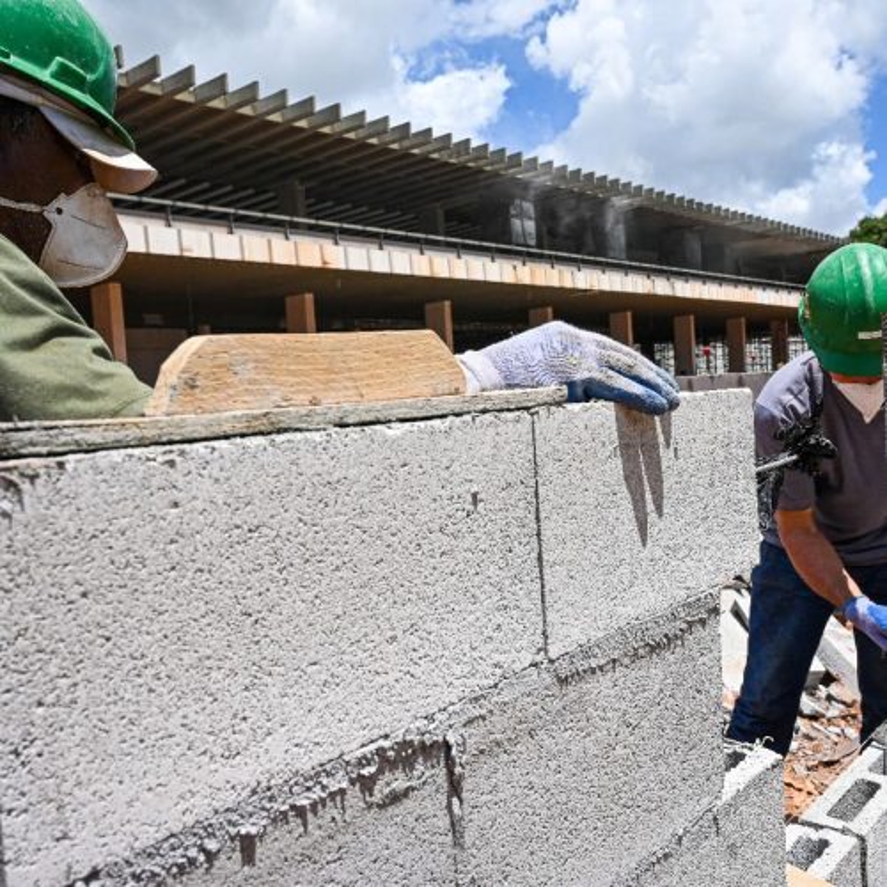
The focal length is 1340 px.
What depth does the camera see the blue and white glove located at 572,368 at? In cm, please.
~114.1 cm
